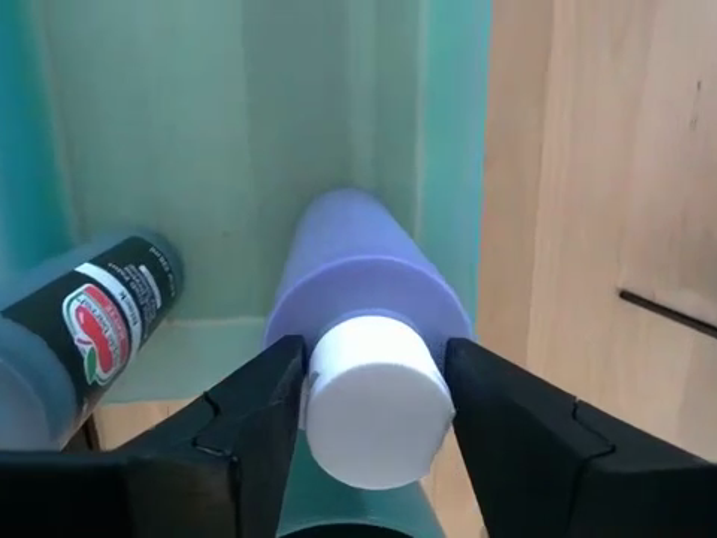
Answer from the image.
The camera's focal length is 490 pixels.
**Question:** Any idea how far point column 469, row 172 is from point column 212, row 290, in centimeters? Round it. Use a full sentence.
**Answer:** Measured in 3D, the distance from point column 469, row 172 to point column 212, row 290 is 14 centimeters.

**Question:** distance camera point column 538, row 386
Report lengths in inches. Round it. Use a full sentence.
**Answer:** From the viewpoint of this photo, point column 538, row 386 is 3 inches away.

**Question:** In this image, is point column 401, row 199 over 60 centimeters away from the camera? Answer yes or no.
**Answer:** no

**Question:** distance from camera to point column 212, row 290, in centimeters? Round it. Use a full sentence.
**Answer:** Measured from the camera, point column 212, row 290 is 23 centimeters away.

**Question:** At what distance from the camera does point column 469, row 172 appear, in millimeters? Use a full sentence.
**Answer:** The camera sees point column 469, row 172 at a depth of 234 millimeters.

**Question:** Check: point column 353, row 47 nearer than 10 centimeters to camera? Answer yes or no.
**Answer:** no

